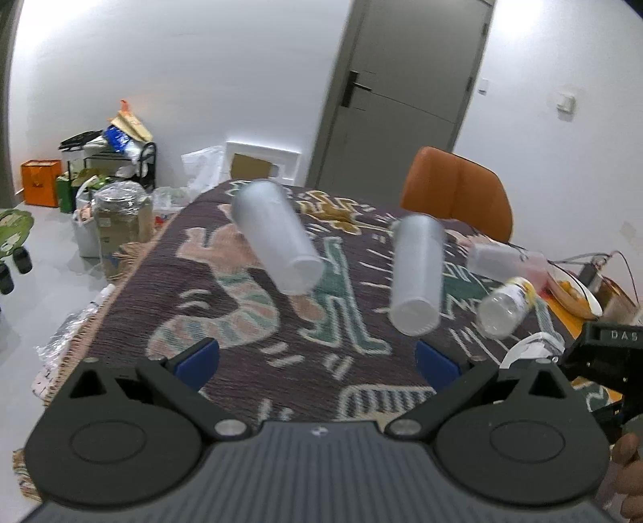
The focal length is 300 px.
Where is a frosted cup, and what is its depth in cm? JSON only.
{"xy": [264, 215], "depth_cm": 34.5}
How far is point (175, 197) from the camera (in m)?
1.57
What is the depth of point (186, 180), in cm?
172.9
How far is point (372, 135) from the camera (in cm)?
168.2
